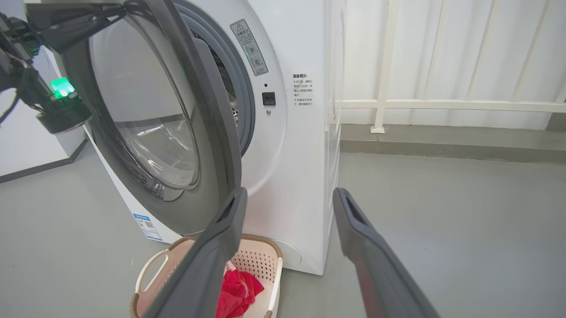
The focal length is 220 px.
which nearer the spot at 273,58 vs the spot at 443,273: spot at 273,58
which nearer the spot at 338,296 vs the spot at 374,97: spot at 338,296
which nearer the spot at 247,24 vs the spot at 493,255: spot at 247,24
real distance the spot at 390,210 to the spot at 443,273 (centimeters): 24.0
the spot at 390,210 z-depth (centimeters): 72.6
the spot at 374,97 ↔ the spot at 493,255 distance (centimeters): 77.5
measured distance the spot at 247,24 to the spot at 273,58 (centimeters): 6.2
